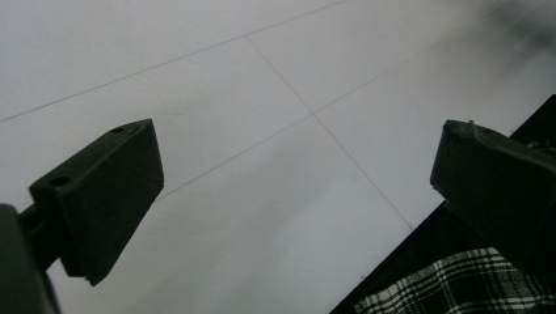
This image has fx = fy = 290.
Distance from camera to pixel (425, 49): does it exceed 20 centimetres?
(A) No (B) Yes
B
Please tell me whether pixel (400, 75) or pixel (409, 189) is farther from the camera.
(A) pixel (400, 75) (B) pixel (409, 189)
A
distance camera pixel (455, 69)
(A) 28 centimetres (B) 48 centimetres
A
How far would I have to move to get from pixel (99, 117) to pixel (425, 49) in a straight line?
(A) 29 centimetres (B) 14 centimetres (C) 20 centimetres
A
